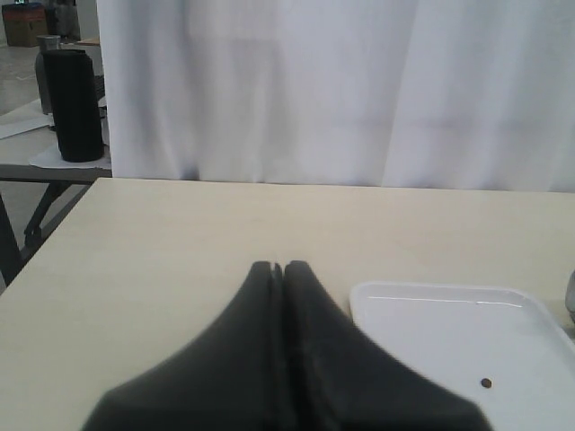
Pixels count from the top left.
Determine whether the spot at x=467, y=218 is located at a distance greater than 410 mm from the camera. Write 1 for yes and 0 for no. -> 1
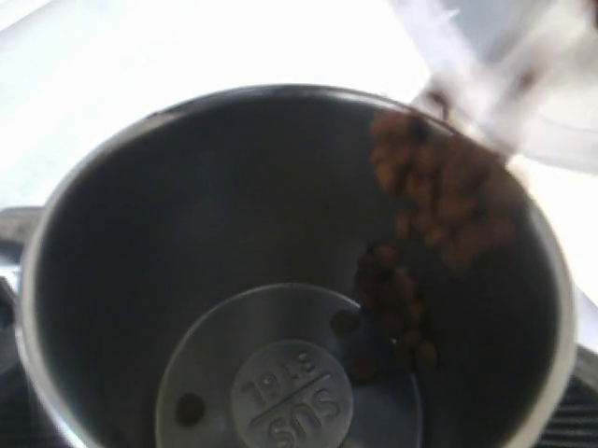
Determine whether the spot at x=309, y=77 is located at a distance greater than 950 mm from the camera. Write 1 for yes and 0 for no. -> 0
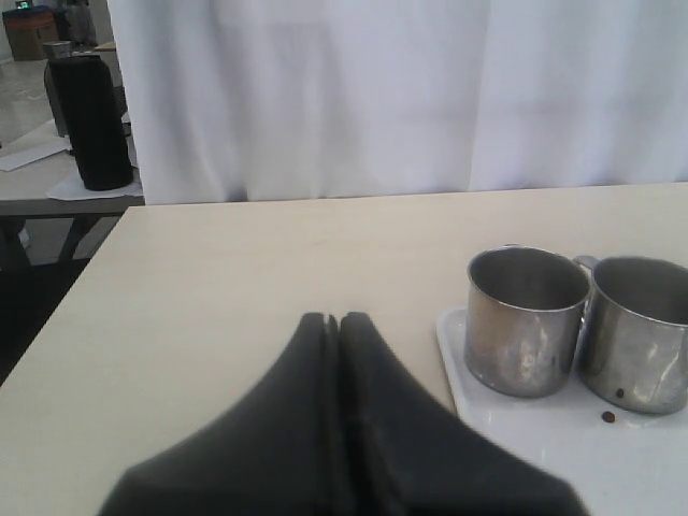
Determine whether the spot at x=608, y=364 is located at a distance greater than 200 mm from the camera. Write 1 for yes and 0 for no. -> 1
